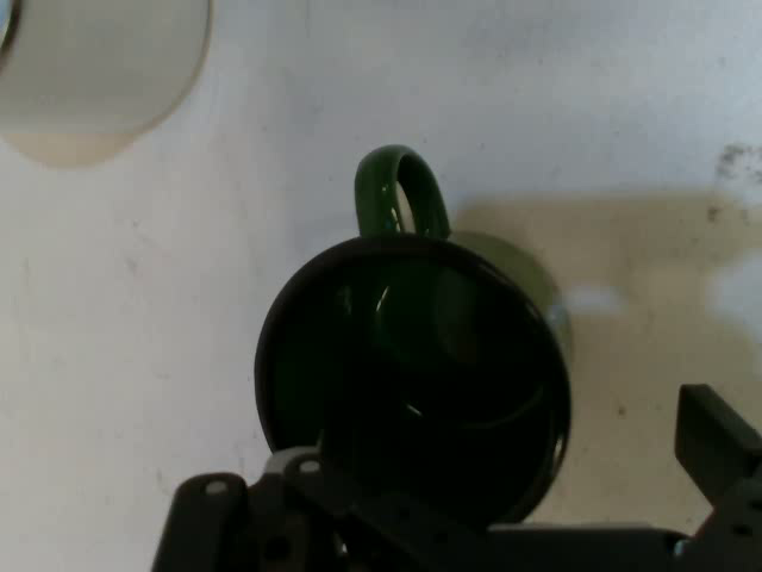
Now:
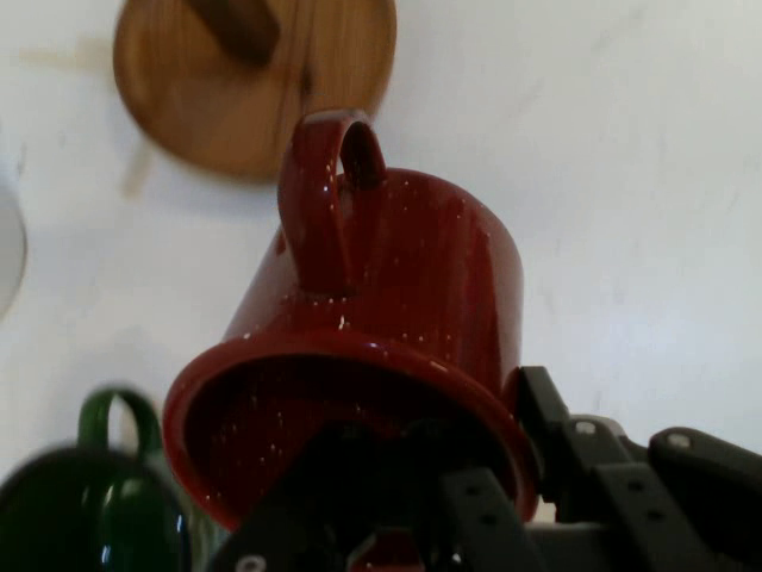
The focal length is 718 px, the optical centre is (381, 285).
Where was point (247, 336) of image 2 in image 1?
moved
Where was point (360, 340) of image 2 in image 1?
moved
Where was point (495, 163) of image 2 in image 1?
out of view
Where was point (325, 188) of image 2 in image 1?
moved
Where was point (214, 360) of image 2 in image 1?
moved
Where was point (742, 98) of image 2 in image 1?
out of view
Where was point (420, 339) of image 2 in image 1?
moved
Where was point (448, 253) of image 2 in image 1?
moved
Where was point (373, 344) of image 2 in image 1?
moved
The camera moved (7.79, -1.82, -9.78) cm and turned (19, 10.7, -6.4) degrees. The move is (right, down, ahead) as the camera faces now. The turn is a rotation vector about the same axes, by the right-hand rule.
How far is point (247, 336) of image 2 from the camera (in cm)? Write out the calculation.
Match in image 1: it moved, so can't triangulate
Depth by eye ≈ 13.5 cm
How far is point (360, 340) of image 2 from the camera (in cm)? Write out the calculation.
Match in image 1: it moved, so can't triangulate
Depth by eye ≈ 13.0 cm
